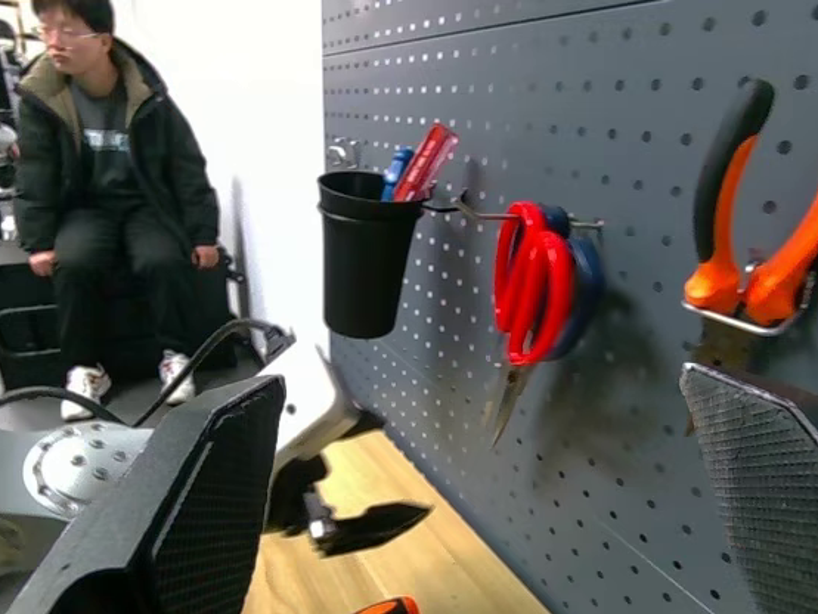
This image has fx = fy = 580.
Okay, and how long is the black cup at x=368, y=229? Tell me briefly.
Approximately 13.8 cm.
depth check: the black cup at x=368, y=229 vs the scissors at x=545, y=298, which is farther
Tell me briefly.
The black cup is deeper.
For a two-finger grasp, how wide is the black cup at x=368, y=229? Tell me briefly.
Probably around 6.3 cm.
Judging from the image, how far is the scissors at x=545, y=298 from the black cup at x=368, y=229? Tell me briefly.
I'd say 16.8 cm.
